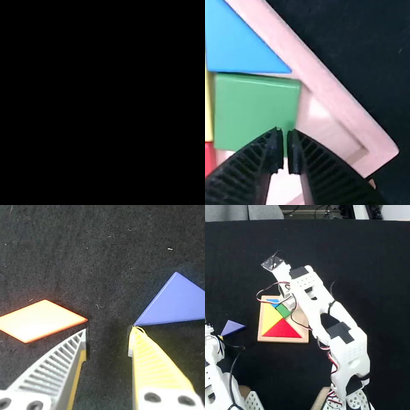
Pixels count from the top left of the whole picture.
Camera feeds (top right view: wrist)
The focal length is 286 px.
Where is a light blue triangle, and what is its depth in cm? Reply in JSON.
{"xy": [235, 38], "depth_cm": 11.7}
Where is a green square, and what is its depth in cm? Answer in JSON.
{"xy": [256, 107], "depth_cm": 12.7}
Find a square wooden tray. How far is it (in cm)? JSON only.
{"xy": [357, 124], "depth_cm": 13.3}
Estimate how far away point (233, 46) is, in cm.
11.8
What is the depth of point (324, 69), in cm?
12.4
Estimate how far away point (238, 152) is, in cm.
10.8
